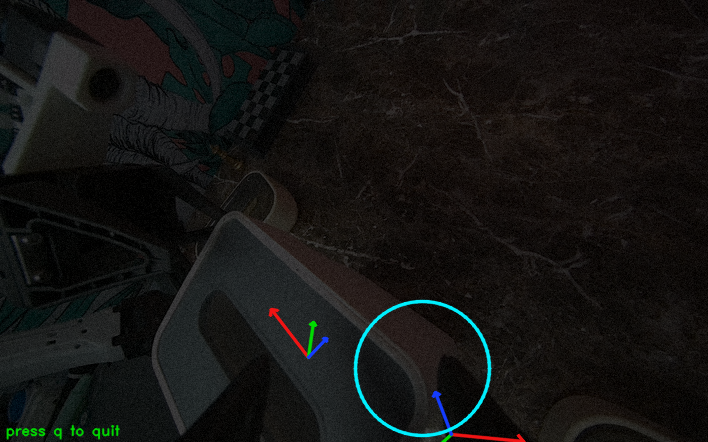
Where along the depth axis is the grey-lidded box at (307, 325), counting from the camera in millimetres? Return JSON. {"value_mm": 133}
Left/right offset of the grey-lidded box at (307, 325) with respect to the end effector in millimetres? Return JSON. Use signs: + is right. {"right_mm": -24}
